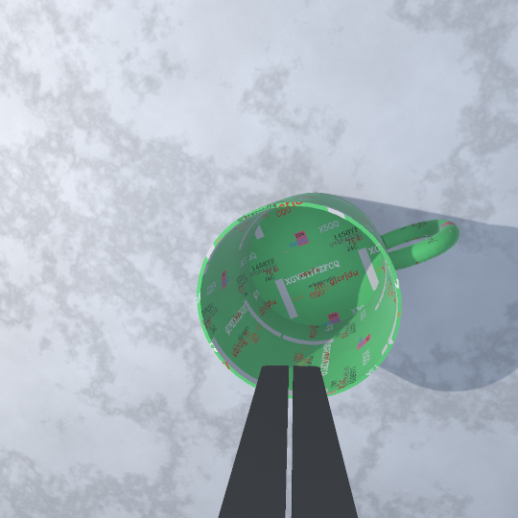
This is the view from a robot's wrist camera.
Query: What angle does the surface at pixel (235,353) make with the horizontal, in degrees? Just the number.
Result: 90
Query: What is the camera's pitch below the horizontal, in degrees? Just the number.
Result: 72
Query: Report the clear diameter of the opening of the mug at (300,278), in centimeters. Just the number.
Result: 9
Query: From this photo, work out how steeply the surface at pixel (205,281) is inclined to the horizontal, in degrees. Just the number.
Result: 89
